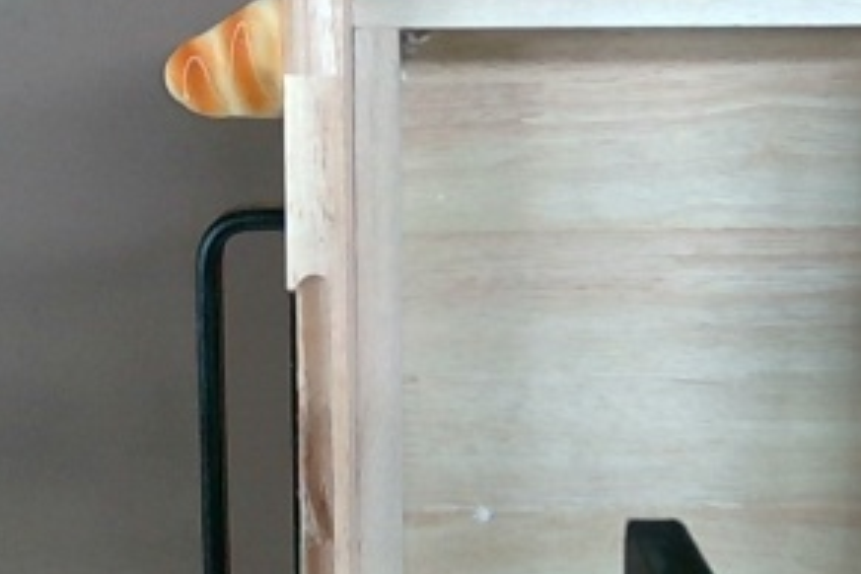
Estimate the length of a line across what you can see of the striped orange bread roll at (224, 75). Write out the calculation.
Actual span ~ 5.0 cm
Edge pixels: (224, 19), (224, 116)
Apparent span = 116 - 19 = 97 px
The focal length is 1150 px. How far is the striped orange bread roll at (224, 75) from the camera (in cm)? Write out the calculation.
Depth = focal length * actual span / apparent span = 1150 * 5.0 / 97 = 59.3 cm
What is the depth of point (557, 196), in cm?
38.9
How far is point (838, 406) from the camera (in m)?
0.395
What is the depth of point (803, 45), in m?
0.379
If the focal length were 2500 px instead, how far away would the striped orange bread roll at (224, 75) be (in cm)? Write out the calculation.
Depth = focal length * actual span / apparent span = 2500 * 5.0 / 97 = 128.9 cm
